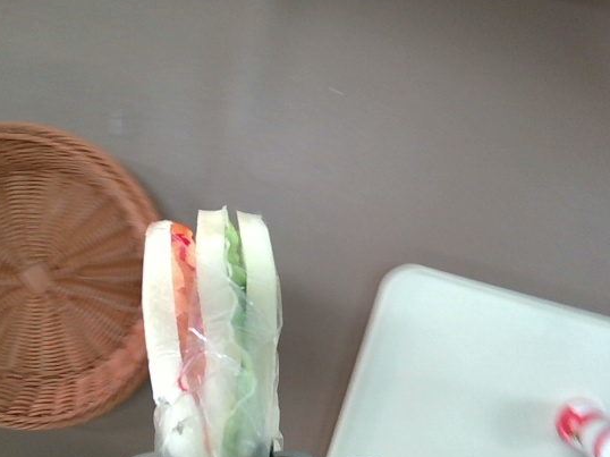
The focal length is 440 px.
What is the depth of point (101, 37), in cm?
43.9
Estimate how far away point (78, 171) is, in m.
0.433
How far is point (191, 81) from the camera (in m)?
0.442
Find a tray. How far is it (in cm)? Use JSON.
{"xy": [451, 388], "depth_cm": 47.0}
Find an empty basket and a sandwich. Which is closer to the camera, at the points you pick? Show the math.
Empty basket: at (9, 273), depth: about 45.5 cm
Sandwich: at (212, 364), depth: about 12.4 cm
Compare the depths: 12.4 < 45.5
Answer: sandwich
